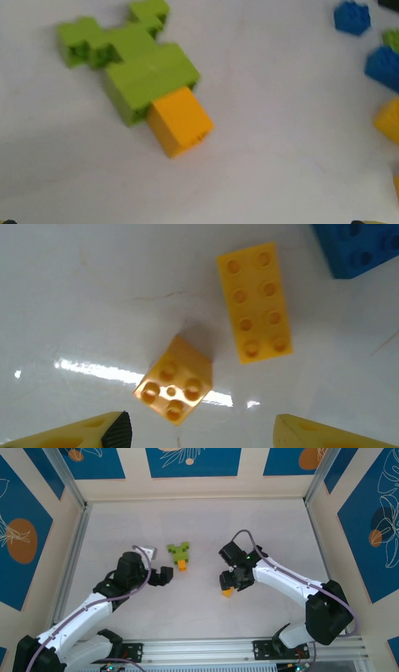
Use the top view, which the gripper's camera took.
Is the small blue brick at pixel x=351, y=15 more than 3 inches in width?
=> No.
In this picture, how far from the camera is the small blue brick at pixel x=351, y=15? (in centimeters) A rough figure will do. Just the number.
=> 36
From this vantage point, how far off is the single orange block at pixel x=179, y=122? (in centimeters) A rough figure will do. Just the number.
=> 24
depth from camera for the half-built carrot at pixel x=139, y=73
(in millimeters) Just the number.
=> 248
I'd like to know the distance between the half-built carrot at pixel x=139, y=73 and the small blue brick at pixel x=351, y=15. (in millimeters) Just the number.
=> 255
